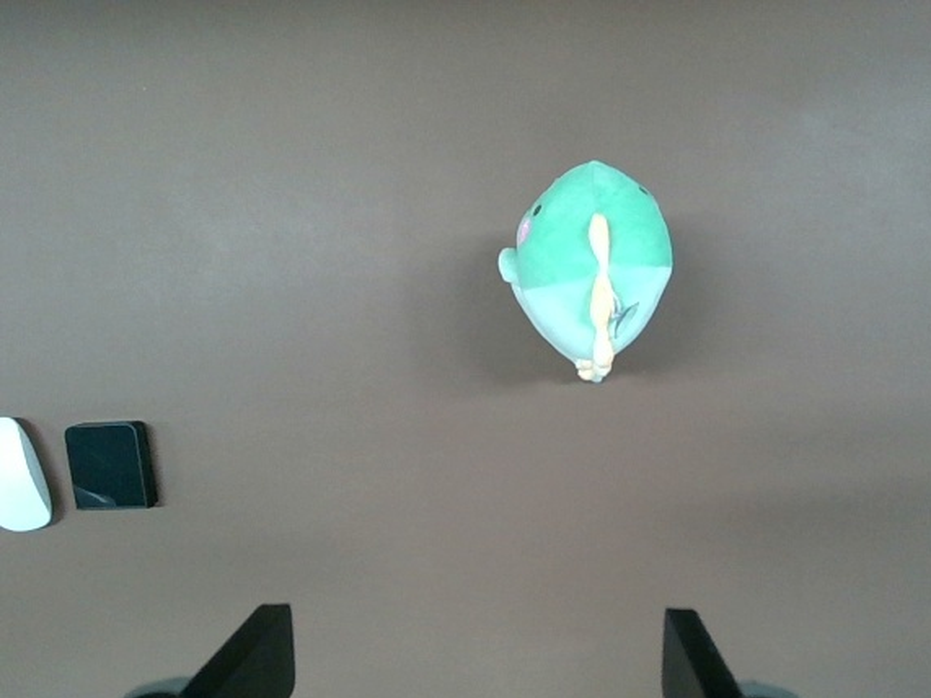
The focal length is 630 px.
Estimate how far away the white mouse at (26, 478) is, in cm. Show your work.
Real span ≈ 9.4 cm
Edge pixels: (26, 436), (26, 530)
Span in pixels = 530 - 436 = 94 px
Distance from the camera = focal length · real span / span in pixels = 630 · 9.4 / 94 = 63.0 cm
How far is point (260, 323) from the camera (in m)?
0.583
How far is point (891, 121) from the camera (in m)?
0.534
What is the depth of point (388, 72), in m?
0.546
